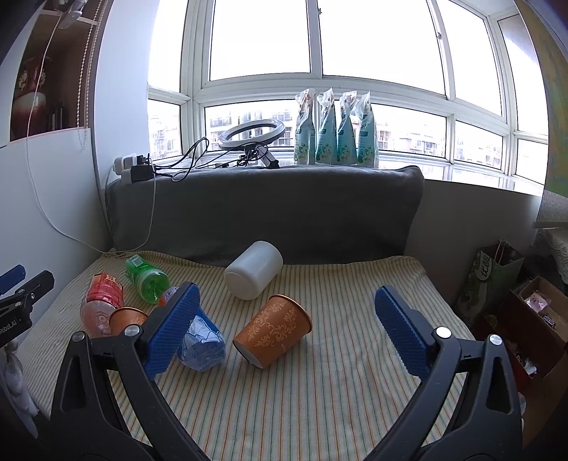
If the green bottle were picked up and set down at the orange paper cup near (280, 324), it would have traveled across the image to the right.
In this photo, the way the white jar must go, left or right, to reach the green bottle is left.
Distance to the camera of the orange paper cup, compared with the grey cushion near (320, 215): closer.
The grey cushion near (320, 215) is offset from the white jar near (249, 274), in the camera's directions, by 13 cm right, 10 cm up and 13 cm forward.
The vertical direction in the picture that takes the orange paper cup to the grey cushion near (320, 215) is up.
